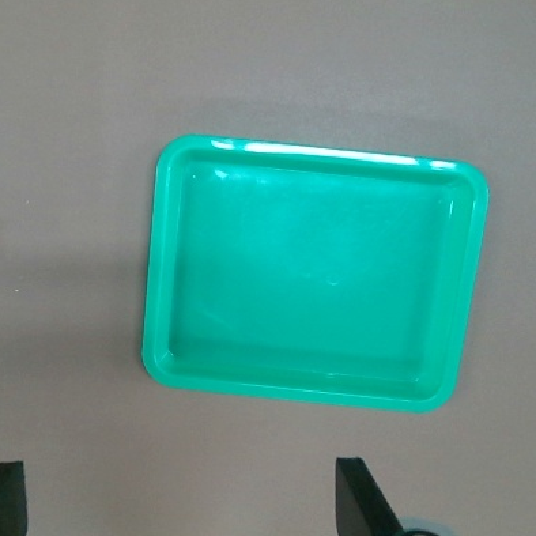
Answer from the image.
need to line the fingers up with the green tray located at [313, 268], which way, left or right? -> Right for the green tray.
